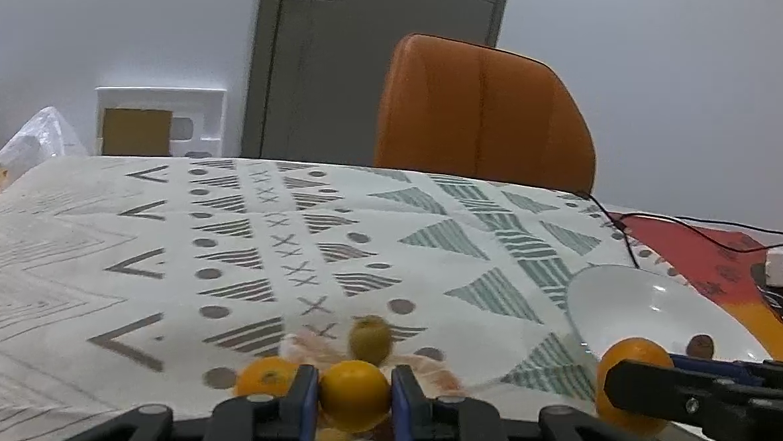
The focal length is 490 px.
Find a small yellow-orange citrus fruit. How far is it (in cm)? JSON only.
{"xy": [354, 396], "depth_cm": 13.6}
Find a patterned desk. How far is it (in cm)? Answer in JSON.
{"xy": [97, 242], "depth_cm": 34.0}
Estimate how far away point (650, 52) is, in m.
1.032
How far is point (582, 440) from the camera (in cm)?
8.6
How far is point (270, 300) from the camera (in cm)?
31.1
